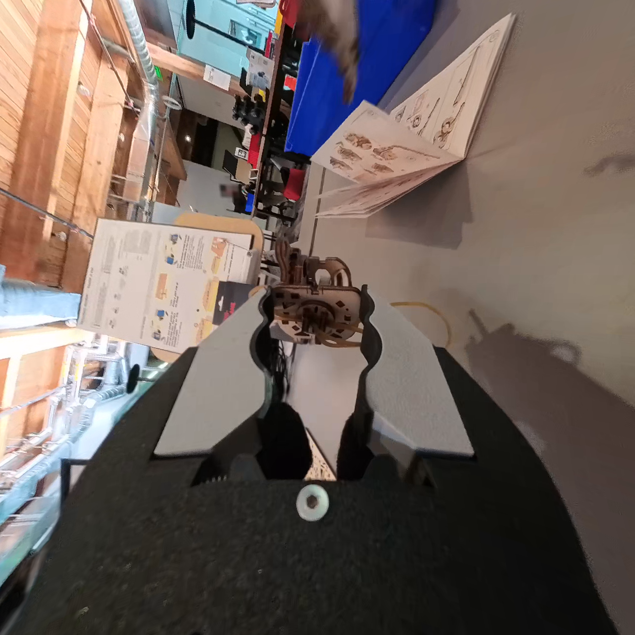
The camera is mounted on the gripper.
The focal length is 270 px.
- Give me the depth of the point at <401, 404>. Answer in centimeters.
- Approx. 7.3 cm.
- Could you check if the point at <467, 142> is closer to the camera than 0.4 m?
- Yes.
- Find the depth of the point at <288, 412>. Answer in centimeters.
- Approx. 9.8 cm.
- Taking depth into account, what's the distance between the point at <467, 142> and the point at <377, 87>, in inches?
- Approx. 9.2 in.
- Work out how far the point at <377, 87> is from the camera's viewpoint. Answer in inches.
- Approx. 13.9 in.
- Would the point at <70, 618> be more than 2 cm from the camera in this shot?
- Yes.
